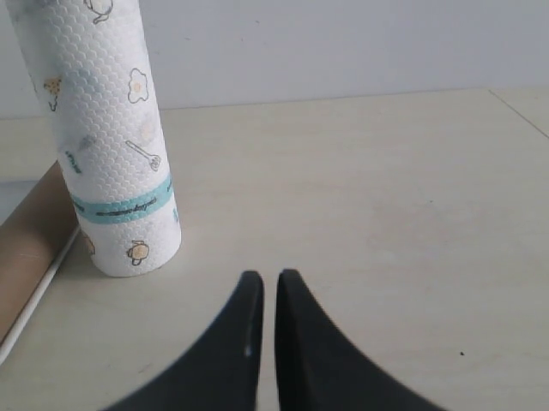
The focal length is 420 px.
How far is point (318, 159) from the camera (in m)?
0.523
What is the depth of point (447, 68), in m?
0.659
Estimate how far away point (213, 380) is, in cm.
6.6
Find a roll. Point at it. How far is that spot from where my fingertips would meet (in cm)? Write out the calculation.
Where the fingertips would meet: pixel (271, 299), depth ≈ 12.0 cm
Roll: pixel (104, 136), depth ≈ 30.1 cm
Forward = object depth - fingertip depth = 30.1 - 12.0 = 18.1 cm
Right of the fingertips ≈ -11.9 cm
Down from the fingertips ≈ -6.8 cm
Straight-line distance = √(forward² + right² + down²) = √(18.1² + (-11.9)² + (-6.8)²) = 22.7 cm
